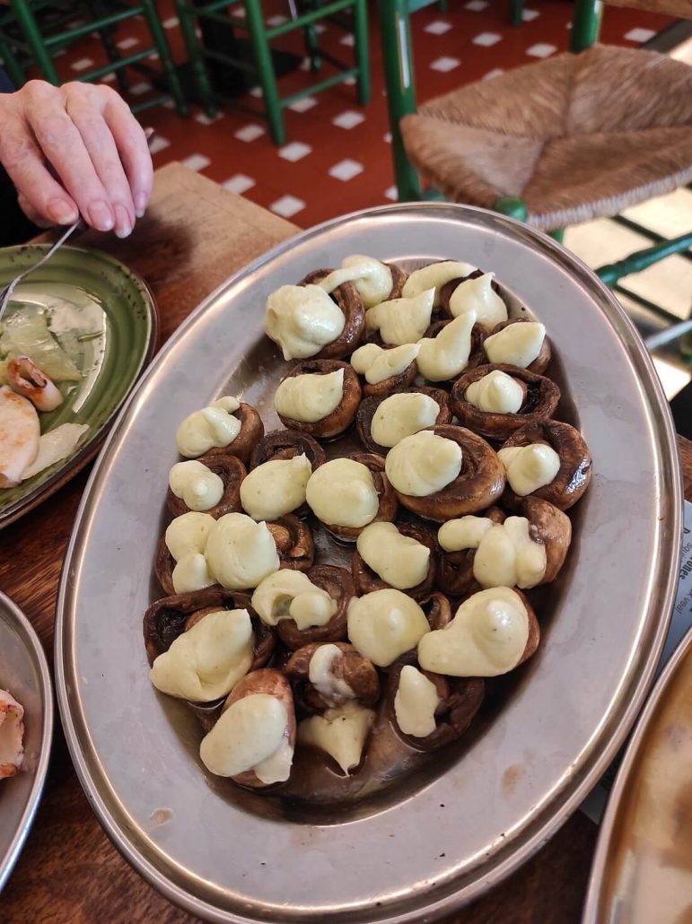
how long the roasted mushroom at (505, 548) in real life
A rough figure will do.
5 cm.
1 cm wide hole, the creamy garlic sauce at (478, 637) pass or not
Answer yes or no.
No.
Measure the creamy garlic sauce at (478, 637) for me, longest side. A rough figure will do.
4 cm.
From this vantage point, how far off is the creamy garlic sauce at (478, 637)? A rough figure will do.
33 cm.
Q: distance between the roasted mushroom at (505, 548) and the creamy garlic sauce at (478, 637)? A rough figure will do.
4 cm.
